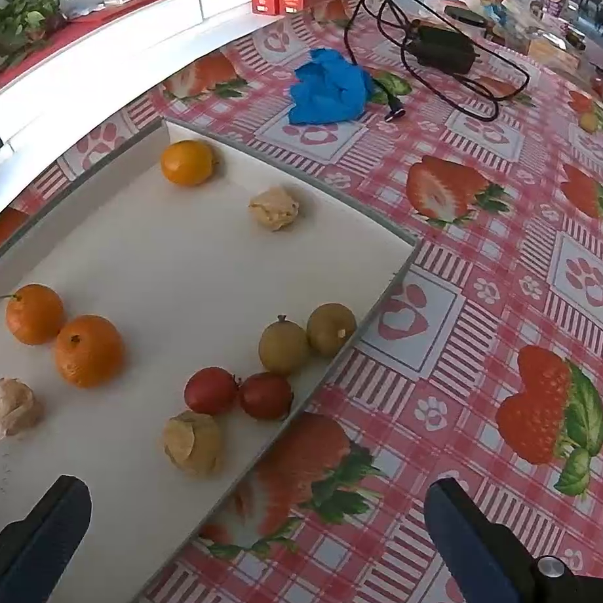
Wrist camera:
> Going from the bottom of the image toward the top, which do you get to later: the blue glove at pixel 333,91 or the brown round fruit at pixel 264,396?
The blue glove
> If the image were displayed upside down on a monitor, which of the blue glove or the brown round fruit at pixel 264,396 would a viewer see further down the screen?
The blue glove
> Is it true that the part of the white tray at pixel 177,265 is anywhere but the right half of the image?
Yes
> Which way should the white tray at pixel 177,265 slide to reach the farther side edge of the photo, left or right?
Right
